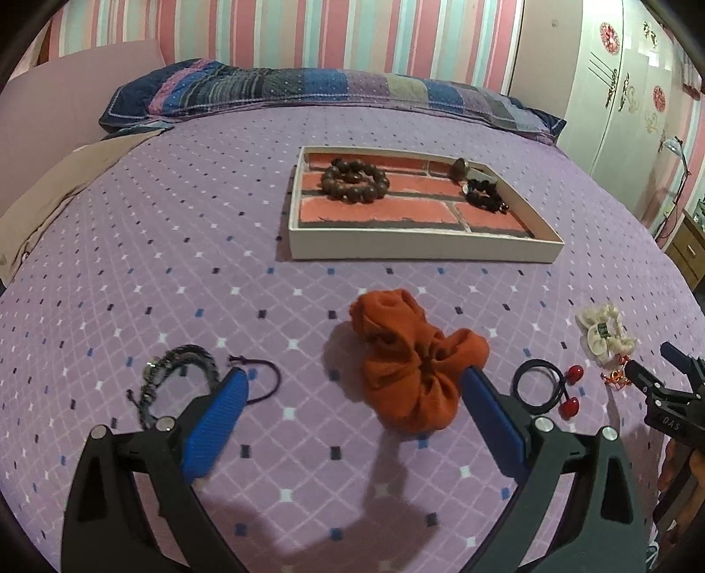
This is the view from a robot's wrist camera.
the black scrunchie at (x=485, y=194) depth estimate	0.384 m
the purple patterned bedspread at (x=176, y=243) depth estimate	0.253 m
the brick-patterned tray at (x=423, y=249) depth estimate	0.253 m
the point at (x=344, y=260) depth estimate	0.253 m
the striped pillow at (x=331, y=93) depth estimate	0.820 m
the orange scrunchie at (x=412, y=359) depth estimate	0.139 m
